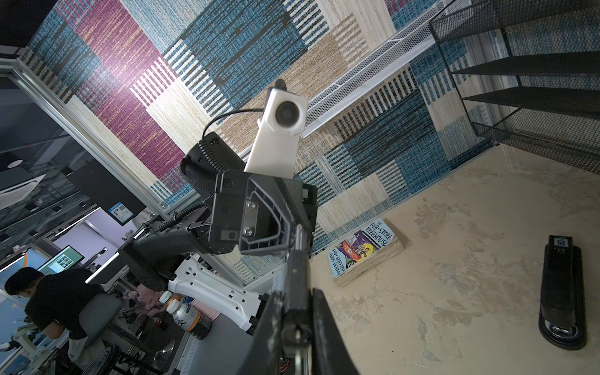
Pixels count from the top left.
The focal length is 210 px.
Which one is closer up, the spot at x=275, y=150 or the spot at x=49, y=79?
The spot at x=275, y=150.

Farther one, the spot at x=366, y=13 or the spot at x=402, y=150?
The spot at x=402, y=150.

If you measured straight from the spot at x=184, y=98 to the spot at x=366, y=13 with a ruler, what would you get? No need to be exact. Say it as you would aloud.
Fifty-three centimetres.

Ranking the spot at x=269, y=313 and the spot at x=169, y=93 by distance from the camera, which comes out farther?
The spot at x=169, y=93.

